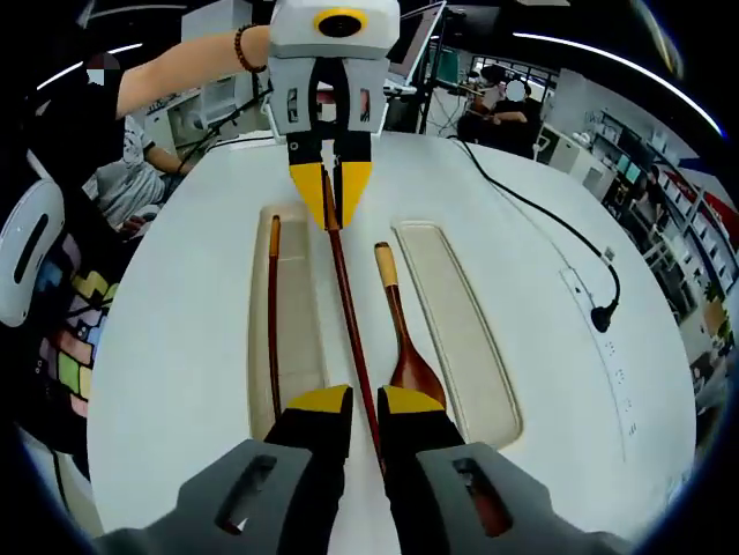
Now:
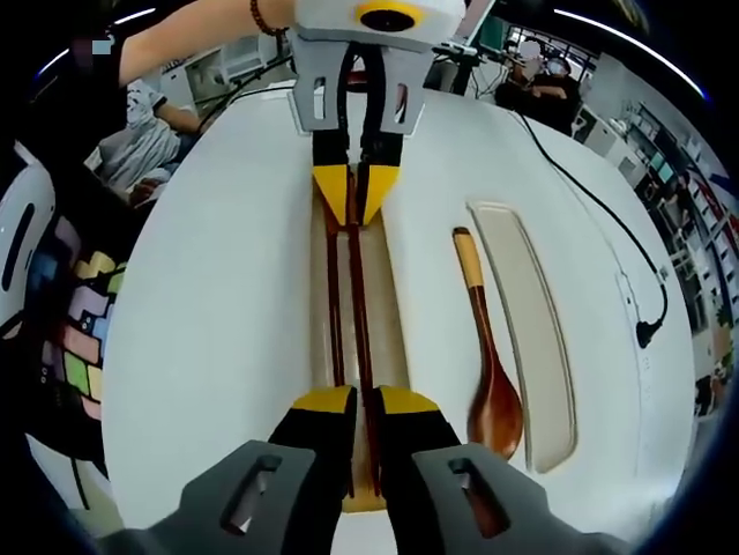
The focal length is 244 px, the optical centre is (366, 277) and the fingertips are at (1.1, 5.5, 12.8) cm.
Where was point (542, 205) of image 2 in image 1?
[470, 218]
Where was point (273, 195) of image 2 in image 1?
[242, 225]
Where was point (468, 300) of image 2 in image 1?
[385, 297]
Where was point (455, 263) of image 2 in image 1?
[376, 269]
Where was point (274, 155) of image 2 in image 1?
[243, 193]
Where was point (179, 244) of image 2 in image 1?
[167, 262]
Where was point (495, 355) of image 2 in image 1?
[409, 341]
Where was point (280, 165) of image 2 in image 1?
[248, 201]
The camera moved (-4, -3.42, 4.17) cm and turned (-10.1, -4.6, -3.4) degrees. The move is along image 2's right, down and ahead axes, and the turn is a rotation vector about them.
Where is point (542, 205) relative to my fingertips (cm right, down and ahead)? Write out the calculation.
In image 1: (470, 218)
Lens distortion: too large to triangulate
Depth by eye ≈ 22.6 cm
Right of the camera ≈ 20.9 cm
Down from the camera ≈ -8.6 cm
Offset = (right, down, depth) − fingertips = (20.9, -8.6, 22.6) − (1.1, 5.5, 12.8) = (19.8, -14.1, 9.8) cm
Between the fingers? no
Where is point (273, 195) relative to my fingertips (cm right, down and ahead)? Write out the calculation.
In image 1: (242, 225)
Lens distortion: too large to triangulate
Depth by eye ≈ 19.7 cm
Right of the camera ≈ -8.3 cm
Down from the camera ≈ -7.2 cm
Offset = (right, down, depth) − fingertips = (-8.3, -7.2, 19.7) − (1.1, 5.5, 12.8) = (-9.4, -12.7, 6.9) cm
Between the fingers? no
